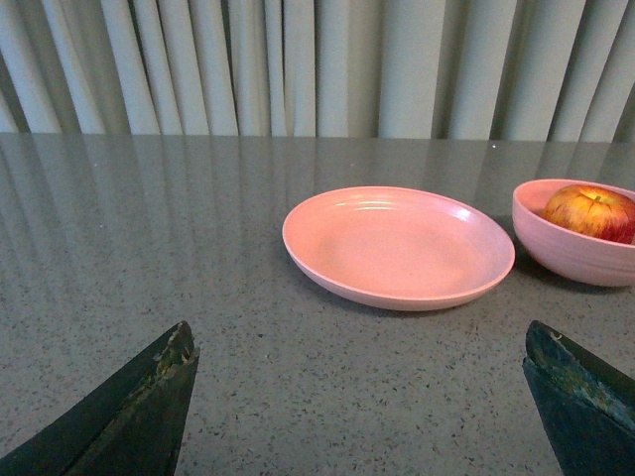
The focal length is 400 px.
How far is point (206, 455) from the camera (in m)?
0.19
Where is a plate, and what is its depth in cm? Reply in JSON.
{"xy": [397, 243], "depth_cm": 36.7}
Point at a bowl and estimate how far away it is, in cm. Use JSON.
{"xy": [571, 253], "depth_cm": 29.0}
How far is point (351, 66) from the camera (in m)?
0.66
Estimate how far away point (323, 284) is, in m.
0.28
